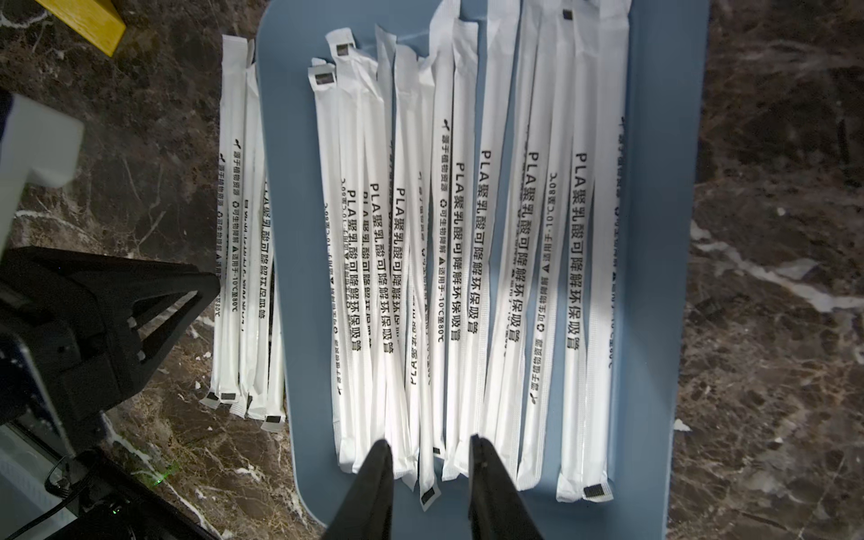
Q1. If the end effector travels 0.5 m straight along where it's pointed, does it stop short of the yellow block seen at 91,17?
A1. no

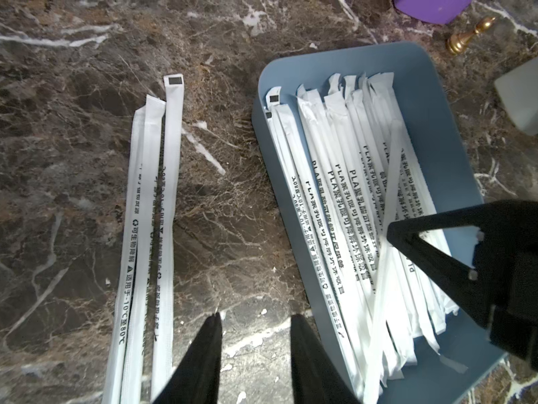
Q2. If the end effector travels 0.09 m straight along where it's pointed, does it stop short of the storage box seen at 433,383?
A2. no

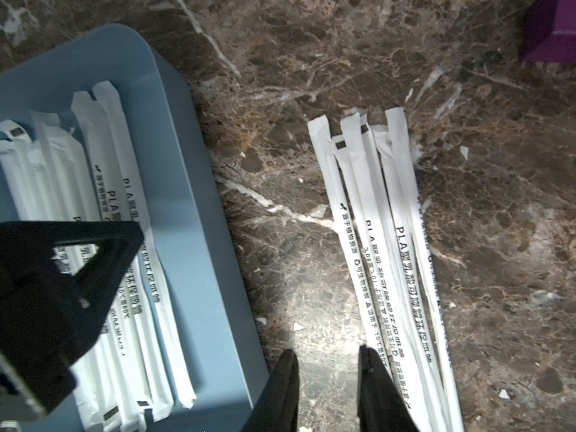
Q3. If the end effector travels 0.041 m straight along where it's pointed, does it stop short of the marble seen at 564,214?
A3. yes

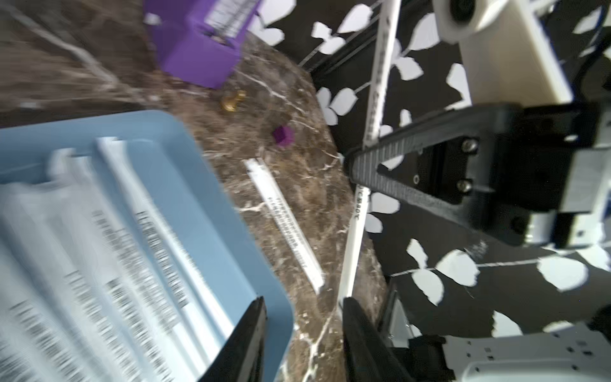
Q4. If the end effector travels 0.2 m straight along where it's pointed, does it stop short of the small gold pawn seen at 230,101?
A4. yes

